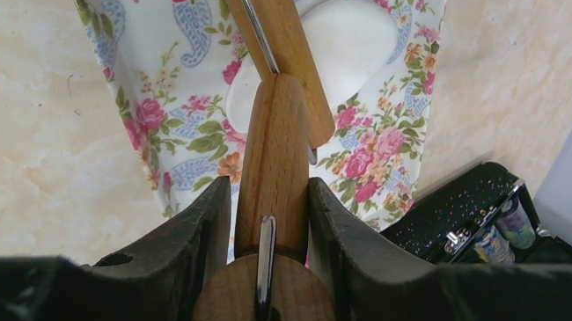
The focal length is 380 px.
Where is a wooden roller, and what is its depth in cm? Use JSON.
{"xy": [273, 192], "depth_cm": 11.8}
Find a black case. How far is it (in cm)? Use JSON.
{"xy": [436, 231], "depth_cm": 38.0}
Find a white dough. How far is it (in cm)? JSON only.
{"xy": [348, 25], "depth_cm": 22.9}
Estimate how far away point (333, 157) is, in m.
0.29
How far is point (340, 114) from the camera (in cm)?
27.2
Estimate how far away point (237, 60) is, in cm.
20.9
